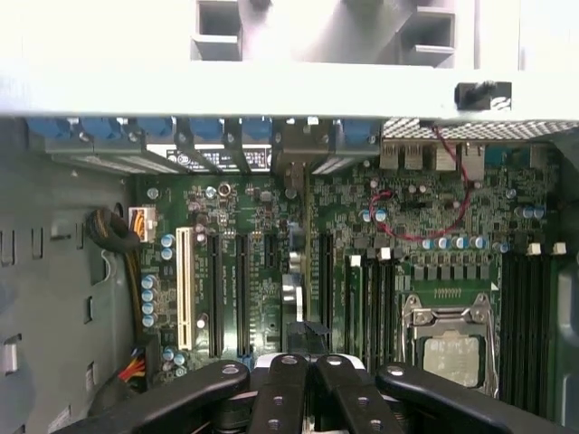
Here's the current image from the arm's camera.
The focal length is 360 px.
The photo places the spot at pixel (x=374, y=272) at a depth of 264 mm.
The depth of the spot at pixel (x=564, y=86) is 118 mm.
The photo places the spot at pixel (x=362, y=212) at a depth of 266 mm.
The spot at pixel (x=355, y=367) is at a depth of 107 mm.
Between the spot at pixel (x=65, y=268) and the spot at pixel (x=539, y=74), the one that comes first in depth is the spot at pixel (x=539, y=74).
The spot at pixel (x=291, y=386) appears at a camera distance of 91 mm.
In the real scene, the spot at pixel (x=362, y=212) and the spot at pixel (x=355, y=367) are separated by 171 mm, point to point.
